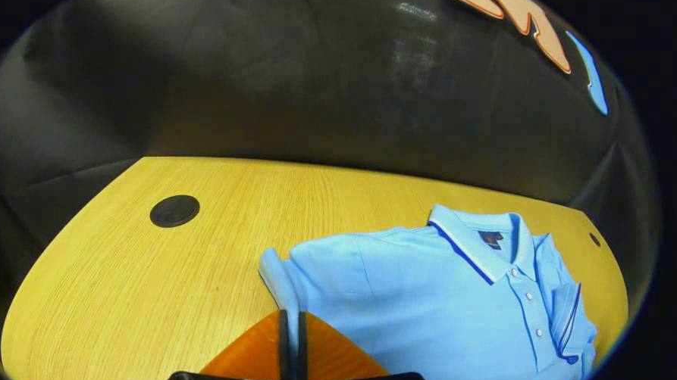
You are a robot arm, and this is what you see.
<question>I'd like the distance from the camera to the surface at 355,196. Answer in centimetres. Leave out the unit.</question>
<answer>27.4</answer>
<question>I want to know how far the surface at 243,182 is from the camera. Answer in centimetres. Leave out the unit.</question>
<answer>26.1</answer>
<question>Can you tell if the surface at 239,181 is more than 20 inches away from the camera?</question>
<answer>no</answer>
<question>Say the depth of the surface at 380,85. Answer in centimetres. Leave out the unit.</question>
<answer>25.9</answer>
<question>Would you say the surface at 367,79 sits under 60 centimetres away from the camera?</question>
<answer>yes</answer>
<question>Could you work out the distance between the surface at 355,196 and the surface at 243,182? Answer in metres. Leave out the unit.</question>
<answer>0.128</answer>
